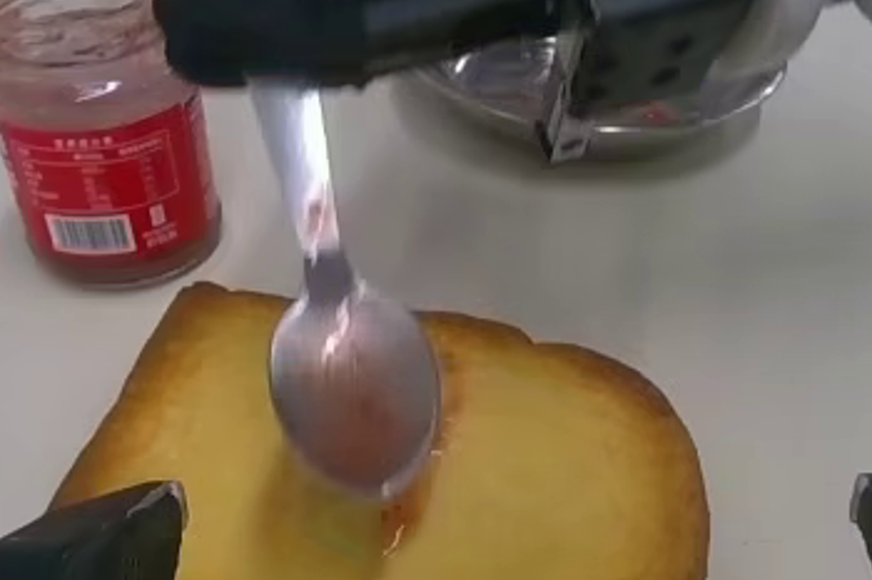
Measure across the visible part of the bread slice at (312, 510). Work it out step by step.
Real size ≈ 13.7 cm
Edges: (65, 481), (706, 558)
Size in the image = sqrt((706 - 65)^2 + (558 - 481)^2) = 646 px
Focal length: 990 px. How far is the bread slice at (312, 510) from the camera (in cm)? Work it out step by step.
Depth = focal length * real size / size in the image = 990 * 13.7 / 646 = 21.0 cm
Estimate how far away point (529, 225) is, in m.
0.313
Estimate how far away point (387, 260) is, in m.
0.299
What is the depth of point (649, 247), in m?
0.305
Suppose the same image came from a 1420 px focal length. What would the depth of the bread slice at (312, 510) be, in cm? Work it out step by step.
Depth = focal length * real size / size in the image = 1420 * 13.7 / 646 = 30.1 cm
